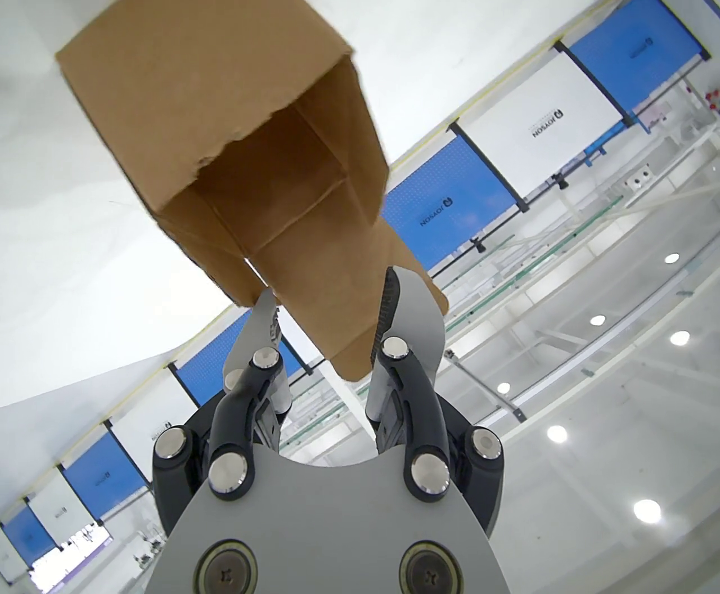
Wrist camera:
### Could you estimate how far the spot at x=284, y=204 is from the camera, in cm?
roughly 15.0 cm

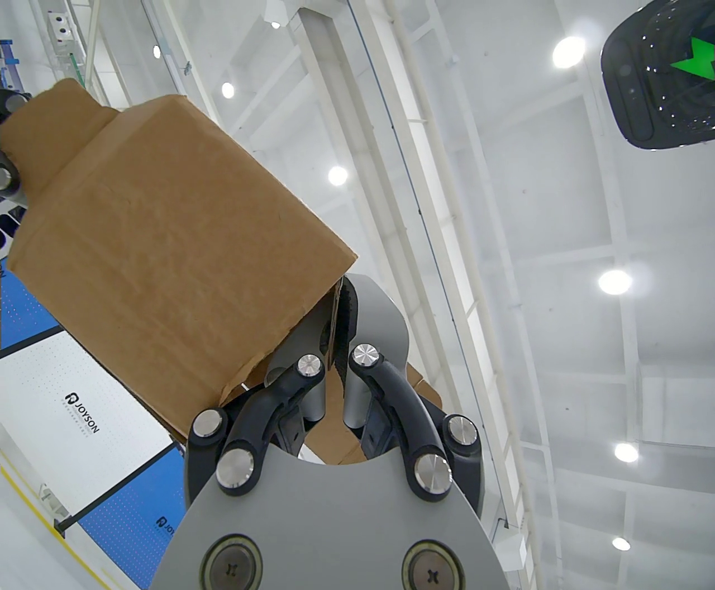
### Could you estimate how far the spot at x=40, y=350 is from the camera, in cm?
roughly 193.6 cm

